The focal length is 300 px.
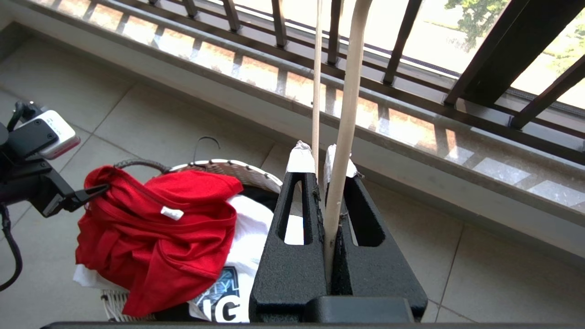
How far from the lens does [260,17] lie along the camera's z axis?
69.5 centimetres

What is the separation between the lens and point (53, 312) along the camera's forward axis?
784 mm

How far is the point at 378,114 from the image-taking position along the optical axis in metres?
0.633

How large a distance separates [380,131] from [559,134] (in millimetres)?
303

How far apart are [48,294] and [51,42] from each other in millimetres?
943

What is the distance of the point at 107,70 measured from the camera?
1.102 metres

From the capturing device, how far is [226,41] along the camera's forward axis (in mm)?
734

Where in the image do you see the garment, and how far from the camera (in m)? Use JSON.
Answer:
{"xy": [151, 229], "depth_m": 0.440}

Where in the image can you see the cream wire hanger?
(343, 151)

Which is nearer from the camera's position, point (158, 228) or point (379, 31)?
point (158, 228)

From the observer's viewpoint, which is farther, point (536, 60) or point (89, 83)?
point (89, 83)

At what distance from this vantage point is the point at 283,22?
61.4 cm

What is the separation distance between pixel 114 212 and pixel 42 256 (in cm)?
64.9

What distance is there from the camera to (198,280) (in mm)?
441

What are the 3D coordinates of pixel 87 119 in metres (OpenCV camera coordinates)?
(-0.720, -0.152, 1.031)

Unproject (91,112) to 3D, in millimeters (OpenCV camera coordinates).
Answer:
(-712, -177, 1041)

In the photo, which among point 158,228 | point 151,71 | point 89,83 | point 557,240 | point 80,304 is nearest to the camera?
point 158,228

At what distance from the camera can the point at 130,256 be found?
1.454ft

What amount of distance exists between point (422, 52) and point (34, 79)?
1350 millimetres
